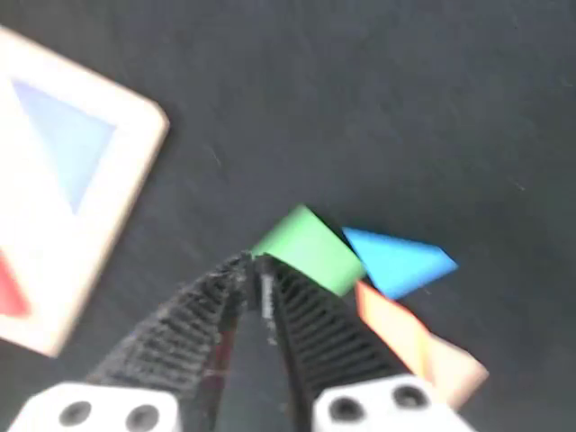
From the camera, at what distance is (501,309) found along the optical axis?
211mm

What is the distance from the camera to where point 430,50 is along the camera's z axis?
0.178 metres

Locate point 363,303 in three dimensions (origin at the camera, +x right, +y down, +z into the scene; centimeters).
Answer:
(3.8, 4.4, 19.2)

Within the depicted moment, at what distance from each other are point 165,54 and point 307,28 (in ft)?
0.194

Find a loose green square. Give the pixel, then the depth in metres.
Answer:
(310, 247), 0.176 metres

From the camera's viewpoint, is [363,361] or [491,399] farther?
[491,399]

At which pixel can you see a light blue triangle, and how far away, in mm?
[396, 261], 183 mm

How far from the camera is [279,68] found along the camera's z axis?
17.1cm

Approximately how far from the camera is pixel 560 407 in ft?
0.735

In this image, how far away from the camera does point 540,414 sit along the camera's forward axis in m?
0.224

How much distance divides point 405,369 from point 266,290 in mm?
46

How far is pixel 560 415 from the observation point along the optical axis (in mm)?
225

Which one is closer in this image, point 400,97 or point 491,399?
point 400,97

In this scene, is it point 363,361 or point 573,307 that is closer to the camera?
point 363,361

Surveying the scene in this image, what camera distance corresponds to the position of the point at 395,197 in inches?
7.43

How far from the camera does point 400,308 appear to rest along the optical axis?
19.7cm

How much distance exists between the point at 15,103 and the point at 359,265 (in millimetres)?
156

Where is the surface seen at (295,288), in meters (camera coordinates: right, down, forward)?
(0.004, 0.022, 0.114)
